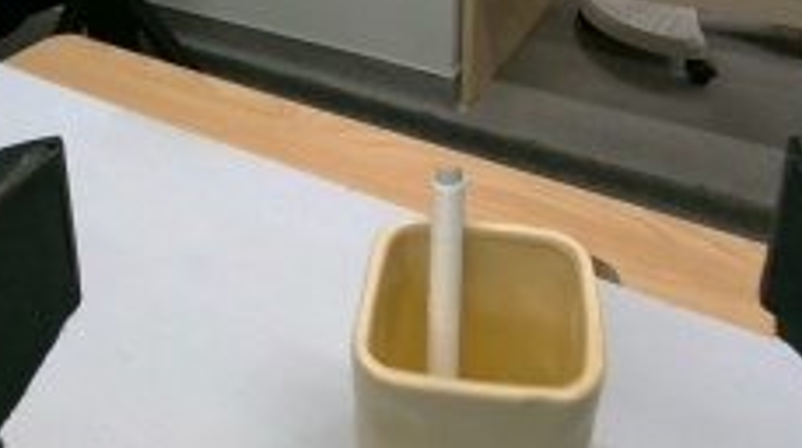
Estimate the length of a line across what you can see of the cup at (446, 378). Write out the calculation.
Real size ~ 7.7 cm
Opposite edges: (355, 378), (600, 378)
Apparent size = 600 - 355 = 245 px
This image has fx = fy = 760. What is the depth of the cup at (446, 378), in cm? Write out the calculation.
Distance from the camera = focal length * real size / apparent size = 760 * 7.7 / 245 = 23.9 cm
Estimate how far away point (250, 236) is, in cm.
46.3
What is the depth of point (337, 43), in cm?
181.0
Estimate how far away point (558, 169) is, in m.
1.53
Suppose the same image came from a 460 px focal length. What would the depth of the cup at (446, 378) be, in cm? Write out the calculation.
Distance from the camera = focal length * real size / apparent size = 460 * 7.7 / 245 = 14.5 cm
